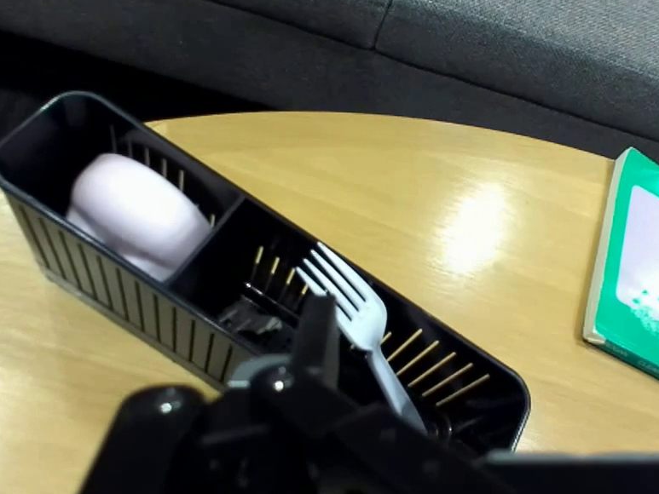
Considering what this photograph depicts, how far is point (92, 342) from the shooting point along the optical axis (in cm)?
37.5

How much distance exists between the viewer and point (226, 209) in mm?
326

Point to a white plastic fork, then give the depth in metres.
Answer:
(367,323), 0.304 metres

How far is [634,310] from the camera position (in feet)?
1.55

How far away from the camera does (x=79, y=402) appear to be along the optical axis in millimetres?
357

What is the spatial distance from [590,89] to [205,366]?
0.73 metres

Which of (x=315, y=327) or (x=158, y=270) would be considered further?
(x=158, y=270)

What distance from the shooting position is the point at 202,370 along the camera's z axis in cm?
36.7

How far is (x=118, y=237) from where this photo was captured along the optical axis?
324 millimetres

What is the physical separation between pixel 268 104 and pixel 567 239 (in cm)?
62.0

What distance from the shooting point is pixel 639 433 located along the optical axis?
1.443 ft

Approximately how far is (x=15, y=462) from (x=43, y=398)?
34 mm

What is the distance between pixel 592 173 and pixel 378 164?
205 mm

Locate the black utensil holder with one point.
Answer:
(121, 254)

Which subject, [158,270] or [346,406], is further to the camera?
[158,270]

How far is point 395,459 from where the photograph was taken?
0.283 feet

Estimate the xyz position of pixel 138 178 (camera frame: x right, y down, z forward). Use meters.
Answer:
(-0.095, -0.035, 0.325)

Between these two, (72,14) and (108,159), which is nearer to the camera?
(108,159)

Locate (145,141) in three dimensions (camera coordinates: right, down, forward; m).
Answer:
(-0.093, -0.054, 0.329)
